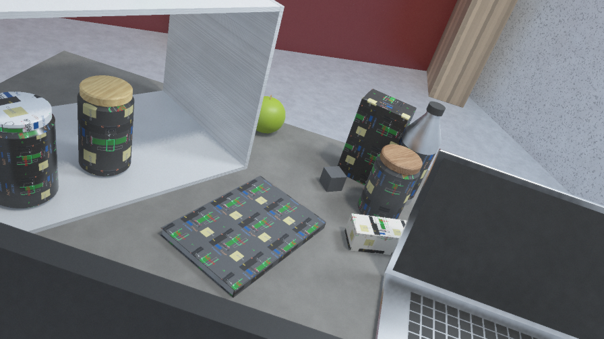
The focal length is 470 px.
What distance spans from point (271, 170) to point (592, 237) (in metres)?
0.528

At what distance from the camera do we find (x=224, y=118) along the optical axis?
0.877 meters

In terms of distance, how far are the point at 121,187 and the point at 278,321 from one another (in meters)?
0.499

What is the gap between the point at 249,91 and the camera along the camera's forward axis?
0.804m

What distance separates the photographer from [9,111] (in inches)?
23.38

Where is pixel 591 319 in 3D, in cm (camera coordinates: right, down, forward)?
(42.7, 22.2, 69.2)

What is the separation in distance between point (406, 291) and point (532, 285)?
18.3cm

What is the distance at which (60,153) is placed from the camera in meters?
0.770

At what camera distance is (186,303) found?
12.69 inches

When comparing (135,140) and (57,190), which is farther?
(135,140)

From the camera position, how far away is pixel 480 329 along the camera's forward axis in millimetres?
683

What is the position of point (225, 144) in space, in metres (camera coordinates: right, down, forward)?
(-0.146, -0.047, 0.897)

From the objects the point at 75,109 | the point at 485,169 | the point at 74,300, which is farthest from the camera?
the point at 75,109

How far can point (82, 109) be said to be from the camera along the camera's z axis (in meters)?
0.683

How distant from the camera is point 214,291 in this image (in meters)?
0.634

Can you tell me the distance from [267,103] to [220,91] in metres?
0.119

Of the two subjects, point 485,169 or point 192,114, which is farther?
point 192,114
